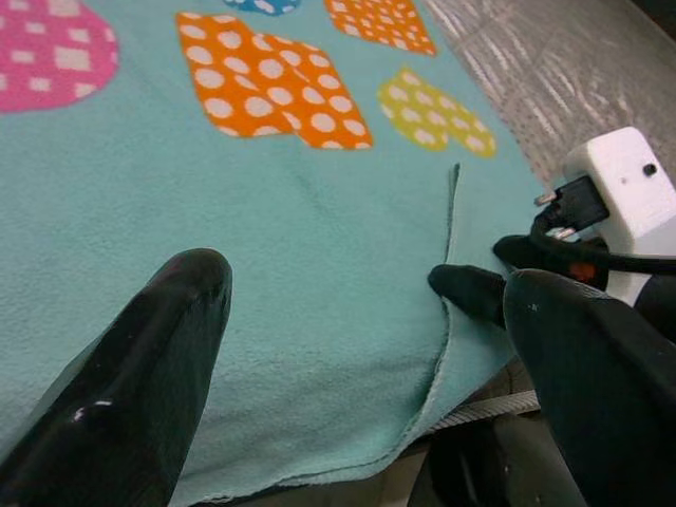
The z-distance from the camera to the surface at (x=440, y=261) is 280 mm.
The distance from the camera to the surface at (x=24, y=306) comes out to 164 mm.
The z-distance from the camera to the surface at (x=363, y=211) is 278 mm.
